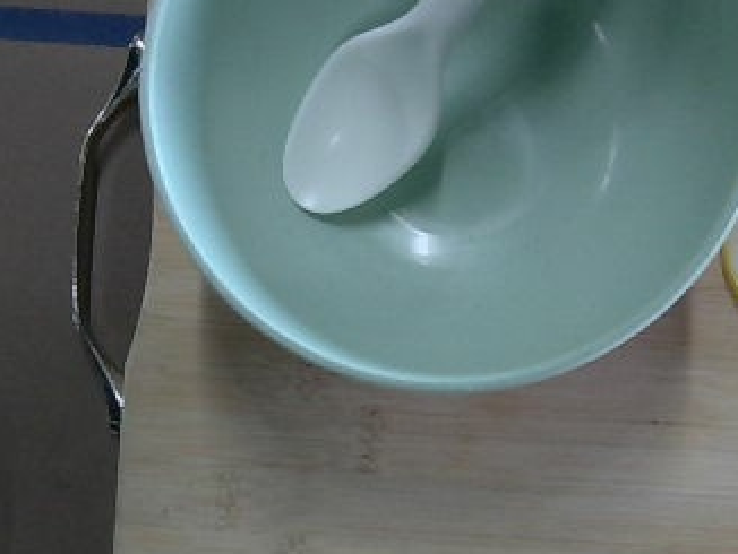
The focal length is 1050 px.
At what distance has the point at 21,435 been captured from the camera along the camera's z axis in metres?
0.32

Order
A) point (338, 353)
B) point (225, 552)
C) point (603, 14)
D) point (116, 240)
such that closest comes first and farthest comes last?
point (338, 353) < point (603, 14) < point (225, 552) < point (116, 240)

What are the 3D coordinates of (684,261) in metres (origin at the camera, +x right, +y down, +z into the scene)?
(0.067, -0.003, 0.222)

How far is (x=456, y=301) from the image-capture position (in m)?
0.26

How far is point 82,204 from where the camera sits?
319 millimetres

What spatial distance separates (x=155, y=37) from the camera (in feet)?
0.77

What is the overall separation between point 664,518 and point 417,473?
7.0 cm

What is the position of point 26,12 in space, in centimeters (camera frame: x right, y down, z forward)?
(-10.4, -8.0, 32.4)

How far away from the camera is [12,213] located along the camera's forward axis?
32.1 cm

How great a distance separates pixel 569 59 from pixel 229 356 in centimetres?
12.4

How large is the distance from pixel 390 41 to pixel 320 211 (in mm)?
47

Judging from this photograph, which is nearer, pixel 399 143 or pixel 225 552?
pixel 399 143

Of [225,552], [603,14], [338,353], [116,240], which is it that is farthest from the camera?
[116,240]

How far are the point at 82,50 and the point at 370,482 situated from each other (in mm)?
156

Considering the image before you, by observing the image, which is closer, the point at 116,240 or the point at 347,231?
the point at 347,231

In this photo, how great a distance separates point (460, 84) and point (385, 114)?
0.085 feet

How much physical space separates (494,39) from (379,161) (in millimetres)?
45

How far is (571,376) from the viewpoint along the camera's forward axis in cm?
29.3

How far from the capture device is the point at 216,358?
29.9cm

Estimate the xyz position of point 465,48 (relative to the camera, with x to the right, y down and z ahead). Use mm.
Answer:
(25, -59, 274)

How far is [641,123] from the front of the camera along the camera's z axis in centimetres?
25.5

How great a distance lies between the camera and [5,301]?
31.9 centimetres
